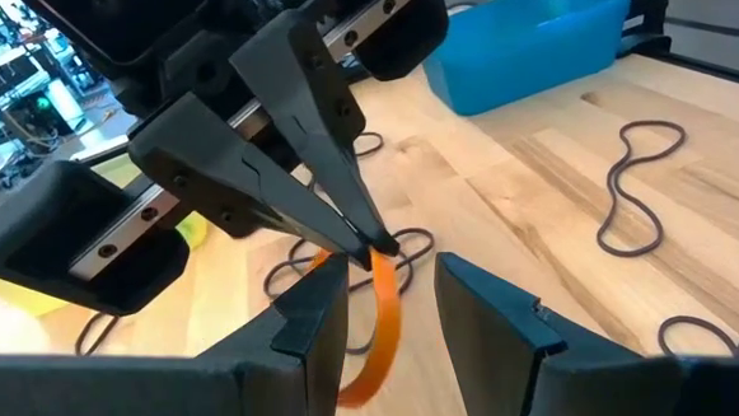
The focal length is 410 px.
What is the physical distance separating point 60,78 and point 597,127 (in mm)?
5076

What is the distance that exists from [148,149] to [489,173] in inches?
10.47

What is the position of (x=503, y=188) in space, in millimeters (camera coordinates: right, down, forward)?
(100, -14, 313)

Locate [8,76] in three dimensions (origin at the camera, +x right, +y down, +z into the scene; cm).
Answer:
(-318.4, -115.4, 349.8)

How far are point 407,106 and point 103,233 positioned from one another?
0.374 m

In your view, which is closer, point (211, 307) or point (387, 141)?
point (211, 307)

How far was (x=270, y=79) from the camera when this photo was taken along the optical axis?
12.9 cm

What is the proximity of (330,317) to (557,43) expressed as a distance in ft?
1.293

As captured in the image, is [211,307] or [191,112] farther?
[211,307]

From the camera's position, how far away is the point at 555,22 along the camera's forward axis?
0.366 meters

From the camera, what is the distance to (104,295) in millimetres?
155

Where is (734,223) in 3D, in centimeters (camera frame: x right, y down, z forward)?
(20.4, 0.9, 23.4)

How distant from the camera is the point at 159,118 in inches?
4.90

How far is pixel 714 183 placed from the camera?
0.260 metres

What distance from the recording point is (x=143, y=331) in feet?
0.990

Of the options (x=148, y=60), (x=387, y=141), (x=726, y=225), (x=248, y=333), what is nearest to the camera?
(x=248, y=333)

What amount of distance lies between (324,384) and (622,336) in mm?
188

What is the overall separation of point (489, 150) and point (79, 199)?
30.3cm

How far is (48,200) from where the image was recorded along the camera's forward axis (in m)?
0.128

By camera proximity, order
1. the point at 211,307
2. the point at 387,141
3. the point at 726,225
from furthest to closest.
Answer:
the point at 387,141, the point at 211,307, the point at 726,225

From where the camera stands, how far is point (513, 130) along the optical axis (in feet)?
1.220

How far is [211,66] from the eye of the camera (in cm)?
14.3

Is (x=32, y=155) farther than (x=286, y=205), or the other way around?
(x=32, y=155)
